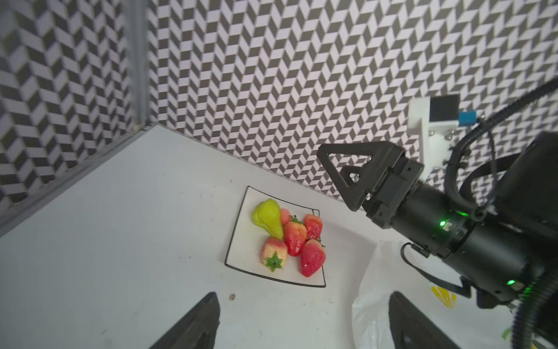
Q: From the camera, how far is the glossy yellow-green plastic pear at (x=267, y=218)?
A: Depth: 451 millimetres.
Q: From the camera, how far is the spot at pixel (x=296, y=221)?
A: Depth: 490 millimetres.
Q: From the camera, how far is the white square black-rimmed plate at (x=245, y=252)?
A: Depth: 420 millimetres.
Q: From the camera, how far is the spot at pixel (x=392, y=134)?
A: Depth: 589 millimetres.
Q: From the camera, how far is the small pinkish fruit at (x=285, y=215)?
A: Depth: 491 millimetres.
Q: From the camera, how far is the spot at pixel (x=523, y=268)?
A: Depth: 152 millimetres.
